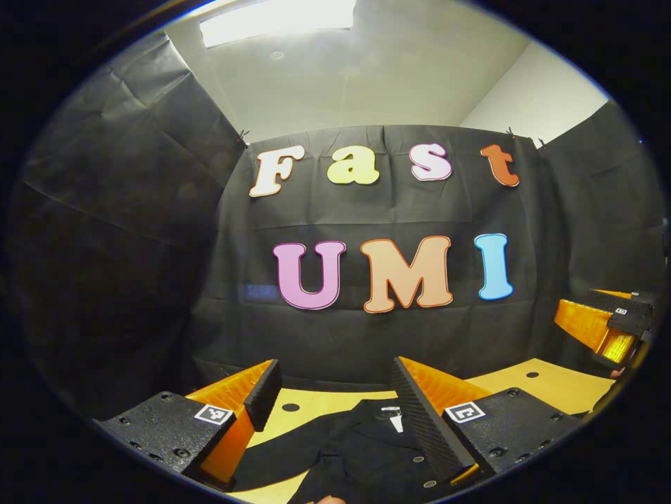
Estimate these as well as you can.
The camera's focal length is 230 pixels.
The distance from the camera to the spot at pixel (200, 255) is 83.3 centimetres.
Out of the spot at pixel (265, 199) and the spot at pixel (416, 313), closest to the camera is the spot at pixel (416, 313).
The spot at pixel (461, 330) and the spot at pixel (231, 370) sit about 94.0 centimetres from each other.
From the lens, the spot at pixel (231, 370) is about 73.7 centimetres away.
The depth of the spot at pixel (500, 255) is 67.0 centimetres.
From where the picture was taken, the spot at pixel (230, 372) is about 73.4 centimetres away.
